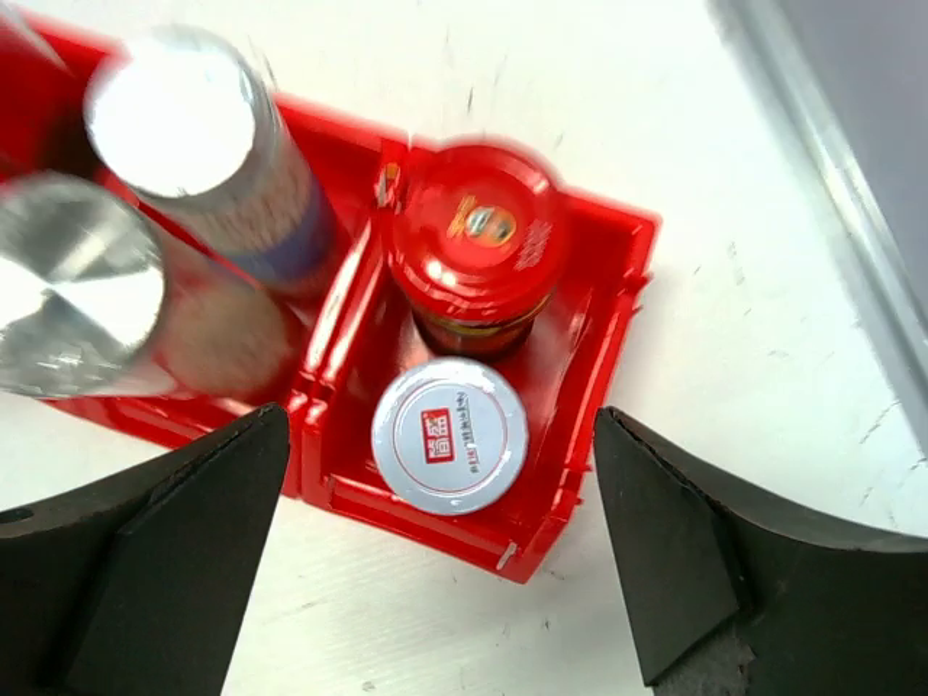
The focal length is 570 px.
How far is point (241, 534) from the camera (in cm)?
11.9
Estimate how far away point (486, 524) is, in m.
0.27
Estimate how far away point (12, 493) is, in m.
0.32
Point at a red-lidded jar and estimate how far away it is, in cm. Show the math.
Position in the image: (474, 242)
Edge pixels: (392, 218), (555, 282)
Span in pixels = sqrt((555 - 392)^2 + (282 - 218)^2) = 175 px
Actual span: about 5.9 cm
Distance from the camera = focal length * actual span / span in pixels = 570 * 5.9 / 175 = 19.2 cm
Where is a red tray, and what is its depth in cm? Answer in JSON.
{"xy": [561, 370], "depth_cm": 32.0}
